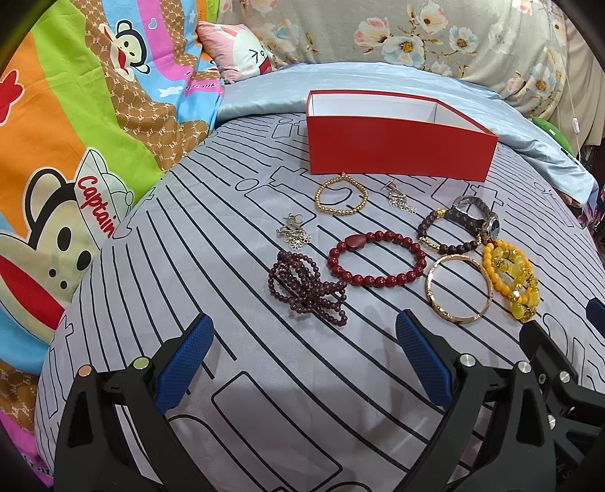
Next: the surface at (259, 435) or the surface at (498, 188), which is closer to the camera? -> the surface at (259, 435)
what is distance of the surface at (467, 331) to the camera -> approx. 4.5 inches
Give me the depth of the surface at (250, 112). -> approx. 16.6 inches
